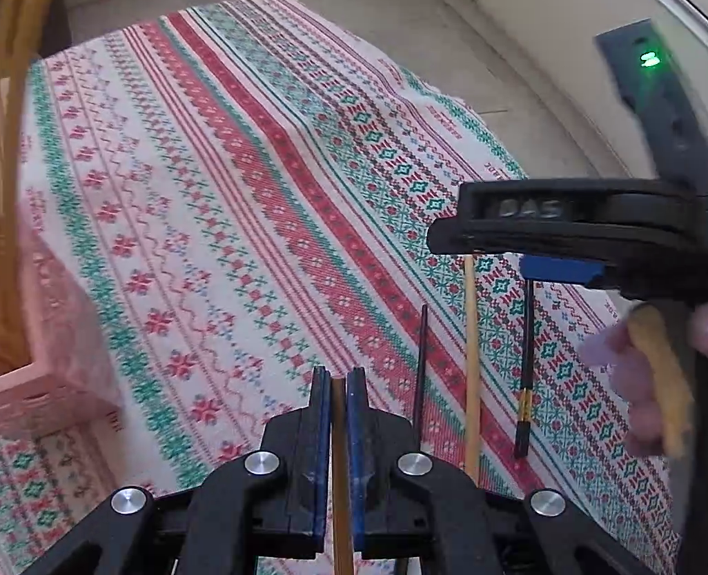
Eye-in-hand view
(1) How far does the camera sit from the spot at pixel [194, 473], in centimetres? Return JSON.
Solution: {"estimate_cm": 19.3}
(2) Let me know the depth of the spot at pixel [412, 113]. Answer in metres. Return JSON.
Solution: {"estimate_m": 0.327}
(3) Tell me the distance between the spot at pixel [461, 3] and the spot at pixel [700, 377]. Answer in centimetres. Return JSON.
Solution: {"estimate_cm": 108.1}
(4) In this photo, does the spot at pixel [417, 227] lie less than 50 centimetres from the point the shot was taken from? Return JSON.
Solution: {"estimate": true}
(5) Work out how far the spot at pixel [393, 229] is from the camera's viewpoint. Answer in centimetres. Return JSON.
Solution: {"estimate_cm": 27.5}
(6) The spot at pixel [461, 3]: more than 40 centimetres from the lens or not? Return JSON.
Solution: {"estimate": true}
